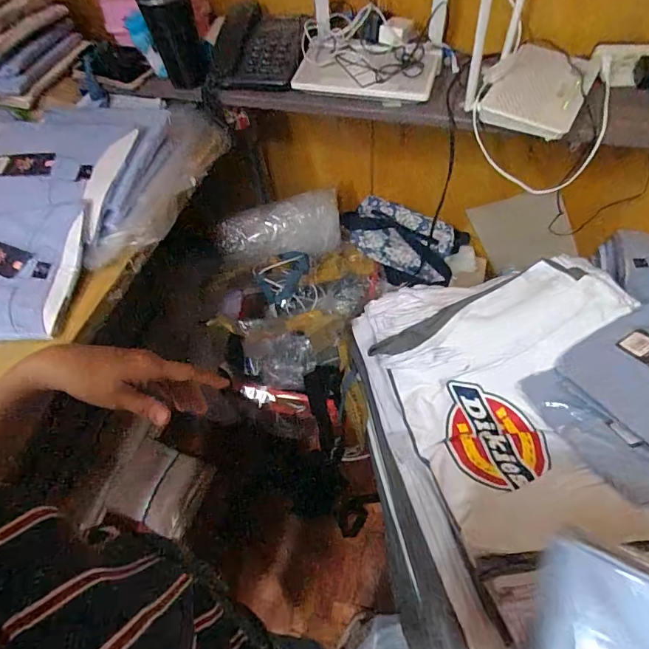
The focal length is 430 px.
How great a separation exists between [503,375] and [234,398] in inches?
23.62

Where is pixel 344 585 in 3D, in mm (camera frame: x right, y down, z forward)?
(53, 687, 1139)

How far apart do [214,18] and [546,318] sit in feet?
2.820

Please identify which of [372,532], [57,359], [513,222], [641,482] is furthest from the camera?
[372,532]

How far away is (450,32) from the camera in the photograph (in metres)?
0.726

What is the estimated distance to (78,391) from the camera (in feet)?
1.133

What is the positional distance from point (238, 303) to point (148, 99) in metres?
0.481

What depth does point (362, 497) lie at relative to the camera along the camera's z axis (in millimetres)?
1240

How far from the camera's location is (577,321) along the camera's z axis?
2.149ft

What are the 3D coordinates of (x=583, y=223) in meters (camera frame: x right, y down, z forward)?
(0.571, -0.223, 0.945)

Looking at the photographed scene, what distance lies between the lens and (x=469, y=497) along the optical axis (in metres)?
0.581

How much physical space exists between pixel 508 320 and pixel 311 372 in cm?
40.9

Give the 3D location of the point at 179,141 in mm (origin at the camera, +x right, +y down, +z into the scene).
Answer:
(-255, -322, 753)

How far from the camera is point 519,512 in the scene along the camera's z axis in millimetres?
543

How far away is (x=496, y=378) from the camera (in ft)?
2.204

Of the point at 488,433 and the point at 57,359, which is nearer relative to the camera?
the point at 57,359

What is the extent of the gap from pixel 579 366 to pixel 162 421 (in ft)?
1.889

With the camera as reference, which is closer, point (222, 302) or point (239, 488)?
point (222, 302)

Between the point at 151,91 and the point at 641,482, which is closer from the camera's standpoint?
the point at 641,482

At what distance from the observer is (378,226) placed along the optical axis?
1098 millimetres

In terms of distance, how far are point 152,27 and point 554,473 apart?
93.3 cm

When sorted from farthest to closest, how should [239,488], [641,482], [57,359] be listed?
[239,488] > [641,482] > [57,359]

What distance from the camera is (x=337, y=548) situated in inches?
47.11
